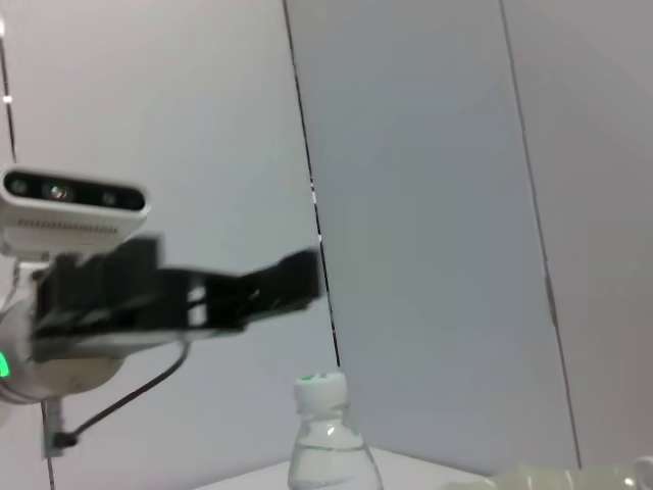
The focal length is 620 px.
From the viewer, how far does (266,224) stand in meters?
0.899

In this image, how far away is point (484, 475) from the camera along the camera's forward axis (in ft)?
2.286

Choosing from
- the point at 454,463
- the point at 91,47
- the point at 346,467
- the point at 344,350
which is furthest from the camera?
the point at 344,350

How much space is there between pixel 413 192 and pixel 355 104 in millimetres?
164

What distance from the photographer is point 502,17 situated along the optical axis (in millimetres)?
614

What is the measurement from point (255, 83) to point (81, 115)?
0.249 m

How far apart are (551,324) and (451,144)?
0.222 m

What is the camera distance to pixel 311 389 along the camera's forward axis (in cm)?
36.5

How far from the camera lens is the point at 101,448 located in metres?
0.775

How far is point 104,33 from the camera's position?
0.827 m

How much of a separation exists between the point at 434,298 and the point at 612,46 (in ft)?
1.097

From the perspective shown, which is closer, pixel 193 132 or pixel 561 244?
pixel 561 244

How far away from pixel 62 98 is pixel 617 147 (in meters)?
0.652

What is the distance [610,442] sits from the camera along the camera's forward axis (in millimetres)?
561

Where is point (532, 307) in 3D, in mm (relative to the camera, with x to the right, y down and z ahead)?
(198, 61, 618)

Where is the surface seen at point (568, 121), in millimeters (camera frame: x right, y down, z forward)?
(213, -113, 564)

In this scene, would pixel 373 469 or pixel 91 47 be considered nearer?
pixel 373 469

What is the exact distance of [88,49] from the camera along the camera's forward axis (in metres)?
0.815

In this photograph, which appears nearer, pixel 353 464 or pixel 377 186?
pixel 353 464

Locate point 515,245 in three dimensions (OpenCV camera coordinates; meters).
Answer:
(0.185, -0.001, 0.628)

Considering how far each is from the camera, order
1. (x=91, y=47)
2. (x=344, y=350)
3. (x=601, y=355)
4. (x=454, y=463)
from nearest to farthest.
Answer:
(x=601, y=355) → (x=454, y=463) → (x=91, y=47) → (x=344, y=350)

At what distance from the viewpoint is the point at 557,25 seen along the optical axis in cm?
56.5

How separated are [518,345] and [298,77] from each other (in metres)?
0.531
